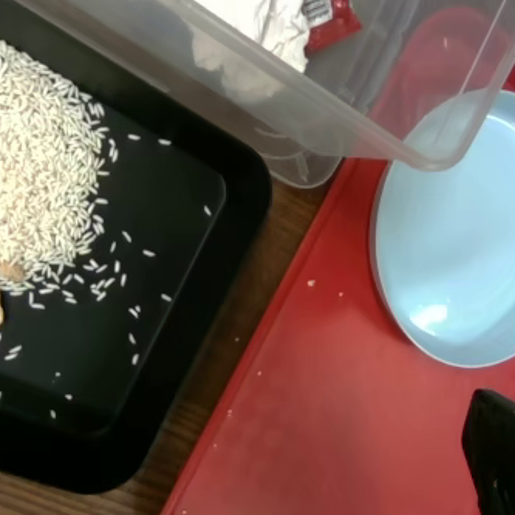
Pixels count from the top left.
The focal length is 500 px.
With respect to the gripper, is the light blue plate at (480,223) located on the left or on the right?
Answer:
right
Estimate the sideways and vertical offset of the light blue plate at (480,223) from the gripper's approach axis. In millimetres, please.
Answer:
179 mm to the right, 73 mm down
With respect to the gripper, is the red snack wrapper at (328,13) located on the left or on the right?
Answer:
right
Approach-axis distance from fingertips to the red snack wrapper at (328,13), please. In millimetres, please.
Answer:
241 mm
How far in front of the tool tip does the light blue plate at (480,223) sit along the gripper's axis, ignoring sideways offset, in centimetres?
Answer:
25.1 cm
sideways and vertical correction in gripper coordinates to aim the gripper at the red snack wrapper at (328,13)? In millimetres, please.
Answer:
58 mm to the right, 62 mm up
